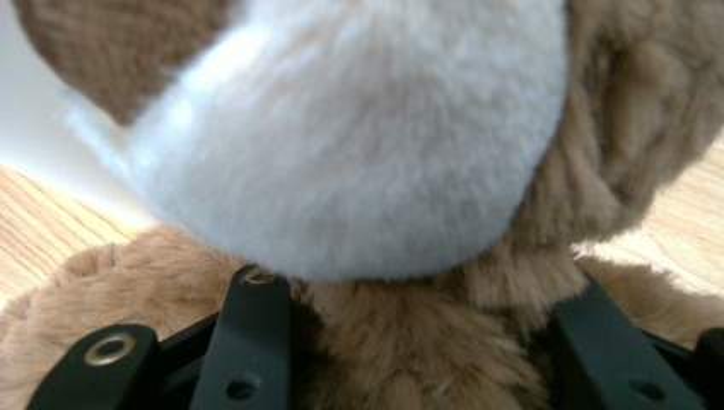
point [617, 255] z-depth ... 7.5 in
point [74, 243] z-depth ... 8.9 in
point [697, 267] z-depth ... 7.3 in
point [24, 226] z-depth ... 9.3 in
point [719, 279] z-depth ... 7.2 in
